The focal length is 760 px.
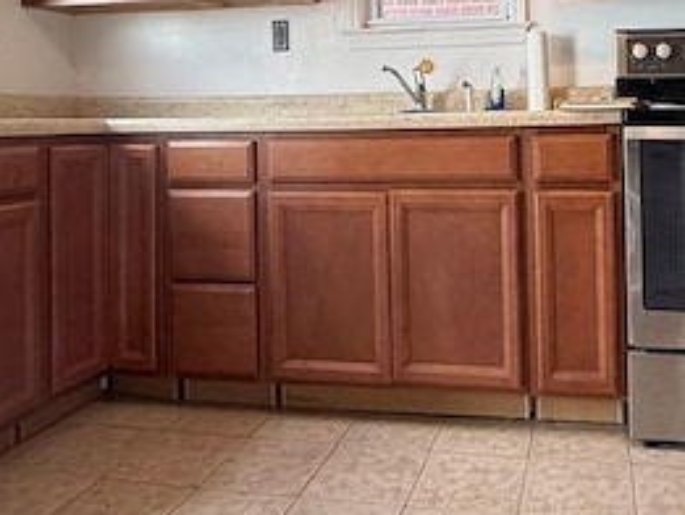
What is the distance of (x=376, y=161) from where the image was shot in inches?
93.0

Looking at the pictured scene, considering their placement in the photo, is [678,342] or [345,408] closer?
[678,342]

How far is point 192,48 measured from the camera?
3134 mm

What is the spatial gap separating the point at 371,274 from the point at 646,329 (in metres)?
0.83

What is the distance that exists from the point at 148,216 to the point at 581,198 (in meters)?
1.41

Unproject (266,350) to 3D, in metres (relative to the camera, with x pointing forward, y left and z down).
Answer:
(2.58, 0.23, 0.28)

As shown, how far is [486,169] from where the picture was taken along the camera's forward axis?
226cm

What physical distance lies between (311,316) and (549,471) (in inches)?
33.6

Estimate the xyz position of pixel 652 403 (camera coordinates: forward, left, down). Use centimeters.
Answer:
(218, -88, 40)

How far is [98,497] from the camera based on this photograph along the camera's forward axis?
6.85 ft

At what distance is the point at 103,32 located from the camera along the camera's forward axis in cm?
325

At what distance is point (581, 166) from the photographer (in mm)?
2185

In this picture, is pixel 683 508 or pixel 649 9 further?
pixel 649 9

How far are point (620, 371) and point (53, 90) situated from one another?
8.04 ft

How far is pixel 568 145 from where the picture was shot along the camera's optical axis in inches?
86.1

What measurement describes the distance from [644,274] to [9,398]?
1.81m

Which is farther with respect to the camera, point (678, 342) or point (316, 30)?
point (316, 30)

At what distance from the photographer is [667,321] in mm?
2140

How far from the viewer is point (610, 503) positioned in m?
1.91

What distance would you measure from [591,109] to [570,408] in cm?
91

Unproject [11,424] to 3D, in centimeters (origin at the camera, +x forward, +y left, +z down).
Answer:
(239, 92, 45)
